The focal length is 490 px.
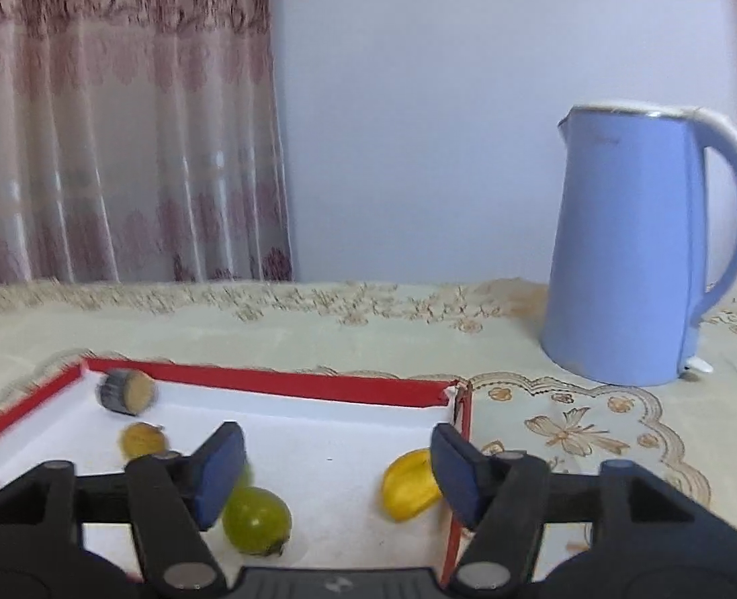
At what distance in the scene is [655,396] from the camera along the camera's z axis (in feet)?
1.190

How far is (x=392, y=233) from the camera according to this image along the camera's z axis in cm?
126.7

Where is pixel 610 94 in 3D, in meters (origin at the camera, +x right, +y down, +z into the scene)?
(0.499, -0.419, 0.879)

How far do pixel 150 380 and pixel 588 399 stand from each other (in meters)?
0.348

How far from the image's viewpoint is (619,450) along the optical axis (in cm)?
30.0

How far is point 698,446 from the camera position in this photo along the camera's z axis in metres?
0.290

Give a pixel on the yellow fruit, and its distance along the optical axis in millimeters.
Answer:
(408,494), 243 millimeters

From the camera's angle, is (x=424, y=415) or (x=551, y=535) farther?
(x=424, y=415)

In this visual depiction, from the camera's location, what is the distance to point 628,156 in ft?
1.132

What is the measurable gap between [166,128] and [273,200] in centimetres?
39.2

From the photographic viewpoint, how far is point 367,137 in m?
1.219

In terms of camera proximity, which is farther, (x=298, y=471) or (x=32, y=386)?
(x=32, y=386)

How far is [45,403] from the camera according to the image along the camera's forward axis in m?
0.335

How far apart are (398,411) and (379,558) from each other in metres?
0.123

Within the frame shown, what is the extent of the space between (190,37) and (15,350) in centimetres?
98.1

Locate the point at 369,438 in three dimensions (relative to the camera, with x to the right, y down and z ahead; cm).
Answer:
(0.1, 9.3, 32.7)

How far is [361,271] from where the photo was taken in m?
1.351

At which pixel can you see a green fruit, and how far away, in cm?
(256,520), 18.3 cm

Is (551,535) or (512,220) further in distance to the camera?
(512,220)

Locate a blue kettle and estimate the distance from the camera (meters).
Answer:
(641, 248), 0.359 meters
